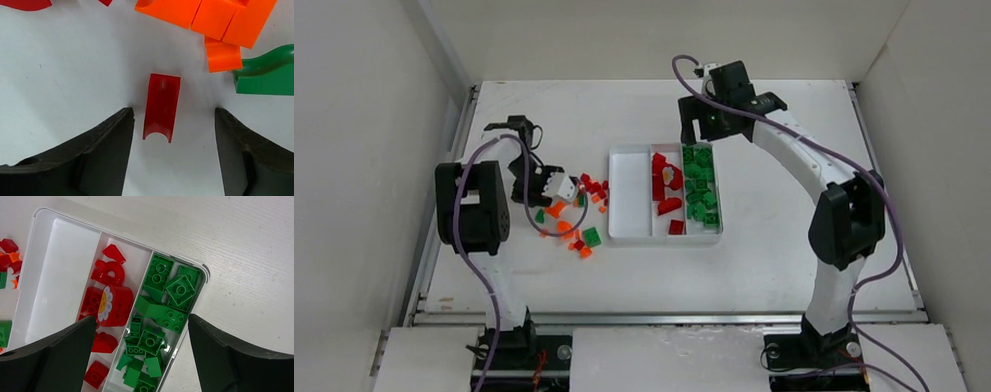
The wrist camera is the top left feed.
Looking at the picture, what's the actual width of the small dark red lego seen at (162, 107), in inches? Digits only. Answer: 0.7
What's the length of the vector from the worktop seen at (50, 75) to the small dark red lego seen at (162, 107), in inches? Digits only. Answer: 2.5
